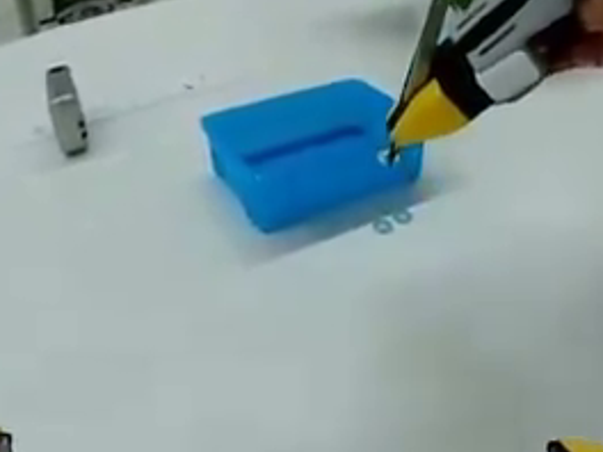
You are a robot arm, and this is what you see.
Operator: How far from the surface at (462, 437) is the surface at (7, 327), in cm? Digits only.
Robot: 29.9
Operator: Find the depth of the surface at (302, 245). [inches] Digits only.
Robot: 13.8
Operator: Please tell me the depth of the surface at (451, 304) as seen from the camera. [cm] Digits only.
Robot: 30.0
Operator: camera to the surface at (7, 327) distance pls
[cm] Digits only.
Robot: 28.8
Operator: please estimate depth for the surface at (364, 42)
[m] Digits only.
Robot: 0.691
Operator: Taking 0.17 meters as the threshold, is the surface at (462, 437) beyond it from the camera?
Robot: Yes
